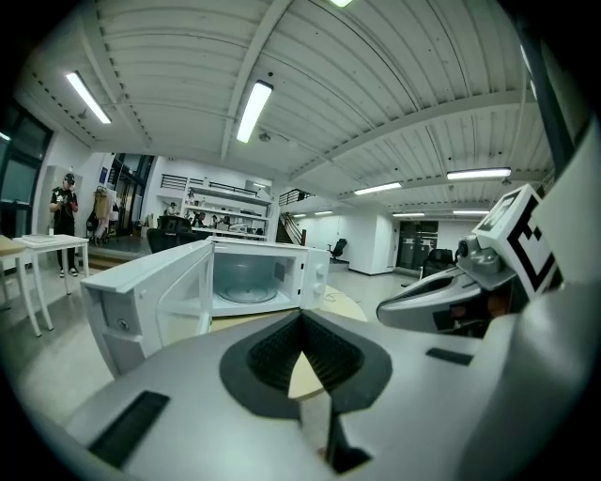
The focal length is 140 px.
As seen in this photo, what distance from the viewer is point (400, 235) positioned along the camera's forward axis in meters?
5.431

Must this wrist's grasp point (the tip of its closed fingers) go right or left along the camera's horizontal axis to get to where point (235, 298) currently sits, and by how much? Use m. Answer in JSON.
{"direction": "left", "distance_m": 0.245}

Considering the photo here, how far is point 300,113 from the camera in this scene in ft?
5.656

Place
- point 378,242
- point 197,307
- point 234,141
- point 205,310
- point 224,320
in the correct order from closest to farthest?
point 197,307 → point 205,310 → point 224,320 → point 234,141 → point 378,242

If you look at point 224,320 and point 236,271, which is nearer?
point 224,320

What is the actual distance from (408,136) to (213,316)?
3.127m

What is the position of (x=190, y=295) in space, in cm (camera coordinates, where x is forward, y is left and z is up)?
(18.5, 17.2, -8.7)

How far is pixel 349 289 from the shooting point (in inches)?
127.91

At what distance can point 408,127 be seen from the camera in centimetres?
132.8

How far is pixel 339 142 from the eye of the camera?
2.315m

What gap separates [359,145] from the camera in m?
2.031

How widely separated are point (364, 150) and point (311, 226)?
179.78 inches

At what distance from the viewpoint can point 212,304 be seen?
38.8 cm

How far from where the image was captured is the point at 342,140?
223.6cm

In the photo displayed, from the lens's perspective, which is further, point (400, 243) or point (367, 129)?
point (400, 243)

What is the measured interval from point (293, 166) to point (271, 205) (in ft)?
3.902

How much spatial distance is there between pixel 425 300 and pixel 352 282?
14.058ft

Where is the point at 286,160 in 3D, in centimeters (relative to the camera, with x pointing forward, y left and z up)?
(322.0, 29.9, 198.9)

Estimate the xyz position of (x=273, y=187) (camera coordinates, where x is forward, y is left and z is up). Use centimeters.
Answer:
(384.8, 71.5, 151.3)

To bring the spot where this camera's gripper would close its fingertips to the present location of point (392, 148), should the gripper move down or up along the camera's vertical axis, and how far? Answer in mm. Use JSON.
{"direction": "up", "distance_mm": 1775}

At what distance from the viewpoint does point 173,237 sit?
1050mm

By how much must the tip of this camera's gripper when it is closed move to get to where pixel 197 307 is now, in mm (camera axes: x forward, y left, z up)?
(138, 223, -89)

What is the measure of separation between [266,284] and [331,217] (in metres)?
5.829

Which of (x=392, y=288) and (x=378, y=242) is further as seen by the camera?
(x=378, y=242)

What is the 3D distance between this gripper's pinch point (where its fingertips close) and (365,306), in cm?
278.6

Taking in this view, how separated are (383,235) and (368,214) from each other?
1019 mm

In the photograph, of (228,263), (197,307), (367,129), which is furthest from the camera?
(367,129)
